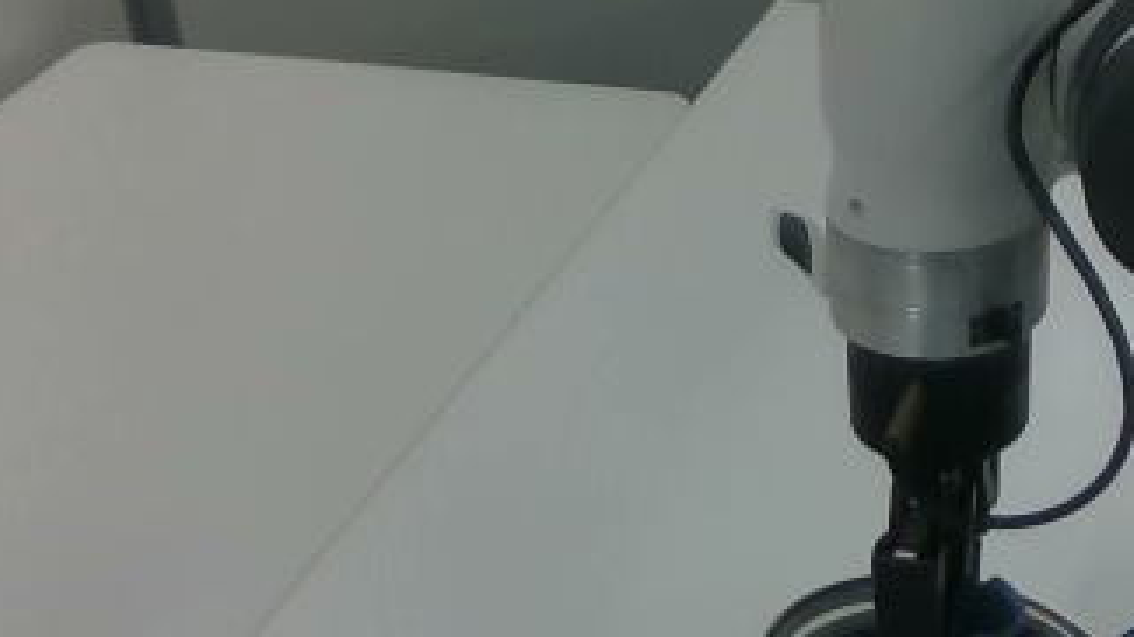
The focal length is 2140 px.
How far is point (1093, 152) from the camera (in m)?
0.713
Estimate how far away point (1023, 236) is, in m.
0.796
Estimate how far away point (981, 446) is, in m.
0.850
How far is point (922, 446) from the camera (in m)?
0.849
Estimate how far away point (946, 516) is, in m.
0.868
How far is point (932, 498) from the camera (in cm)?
86.3
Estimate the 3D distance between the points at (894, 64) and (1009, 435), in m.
0.172
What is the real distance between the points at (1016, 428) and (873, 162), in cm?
13.7
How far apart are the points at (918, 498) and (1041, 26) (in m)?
0.199
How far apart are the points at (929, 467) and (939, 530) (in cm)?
2.9
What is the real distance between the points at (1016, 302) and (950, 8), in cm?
12.4
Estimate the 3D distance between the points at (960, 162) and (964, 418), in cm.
11.2
